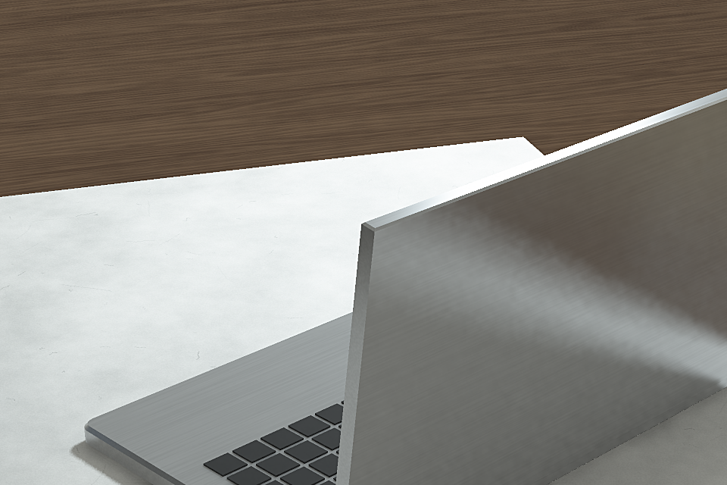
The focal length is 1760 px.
[request] What's the depth of the surface at (416, 367) in this frame? Reply in plain English.
[reply] Close to 77.3 centimeters.
[request] How much deeper does the surface at (678, 101) sit in the image than the surface at (650, 236)? Reply in plain English.
[reply] 321.4 centimeters.
[request] Distance of the laptop near (482, 332) from the lens? Reply in plain English.
[reply] 79.7 centimeters.
[request] Checking: how far is the surface at (101, 354) from my camera right now? Reply in plain English.
[reply] Maybe 104.3 centimeters.
[request] what's the real distance the laptop near (482, 332) to the surface at (101, 354)
Reply in plain English.
[reply] About 32.4 centimeters apart.
[request] The surface at (416, 367) to the surface at (544, 270), how far? Reply in plain English.
[reply] Approximately 8.3 centimeters.
[request] Does the camera see the surface at (544, 270) from a shorter distance than the surface at (671, 440)? (yes/no)
[reply] yes
